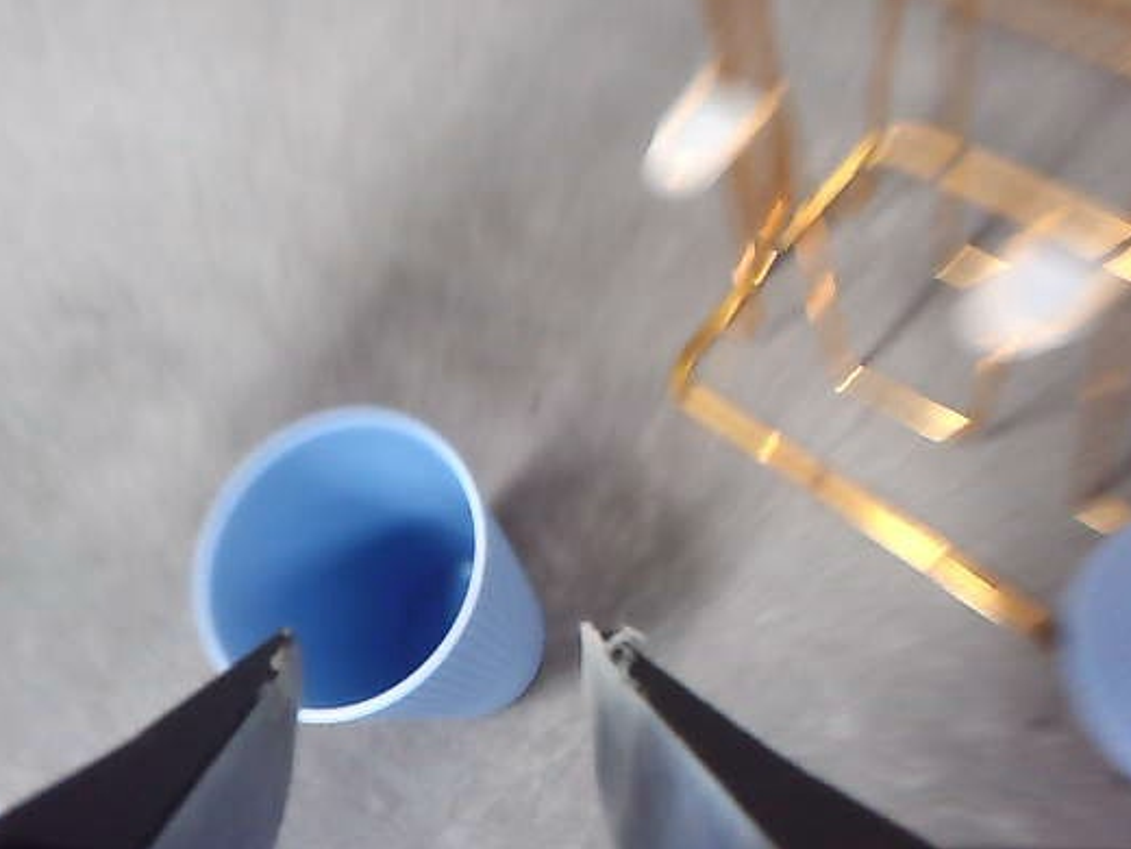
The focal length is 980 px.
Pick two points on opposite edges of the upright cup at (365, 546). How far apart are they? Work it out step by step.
Physical size ~ 8.2 cm
Edge pixels: (358, 407), (374, 716)
Size in the image = sqrt((374 - 358)**2 + (716 - 407)**2) = 309 px
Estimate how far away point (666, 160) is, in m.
0.219
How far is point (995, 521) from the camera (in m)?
0.301
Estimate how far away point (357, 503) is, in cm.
29.8
